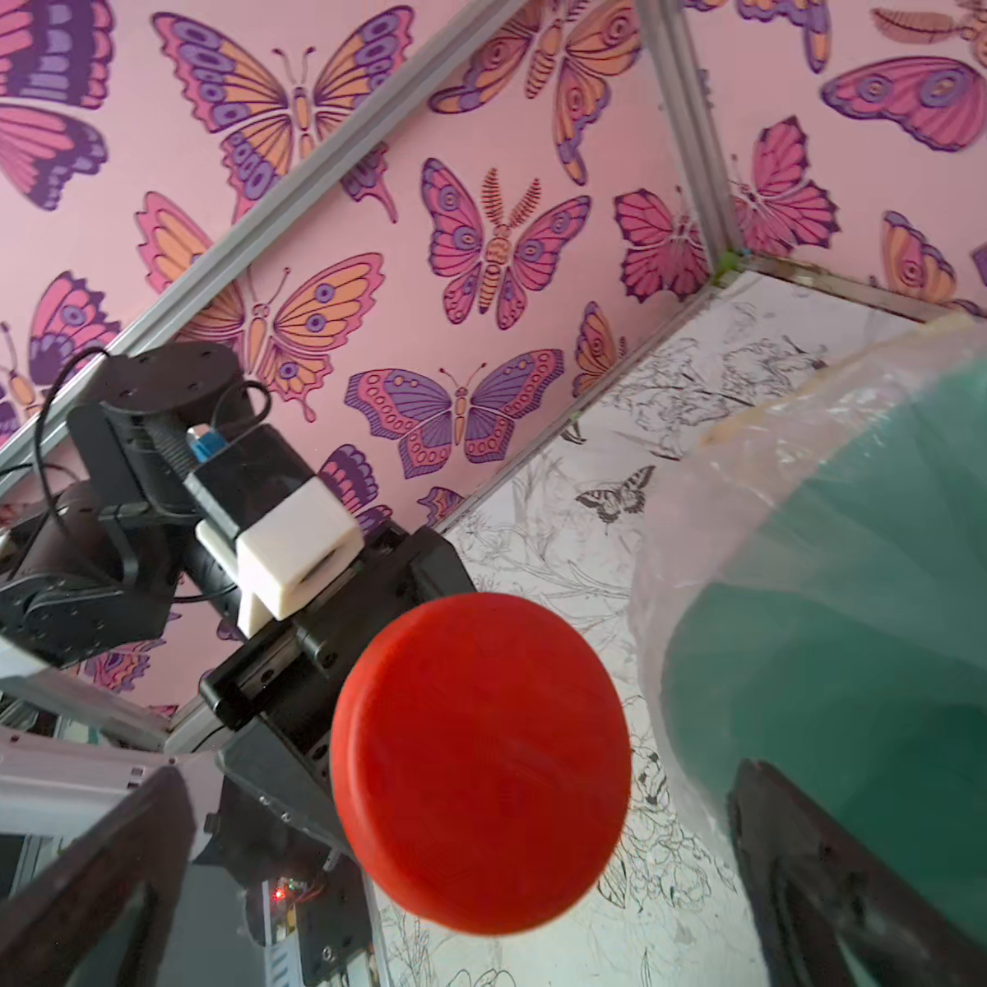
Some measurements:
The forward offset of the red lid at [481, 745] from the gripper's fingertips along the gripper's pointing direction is 0.014 meters.
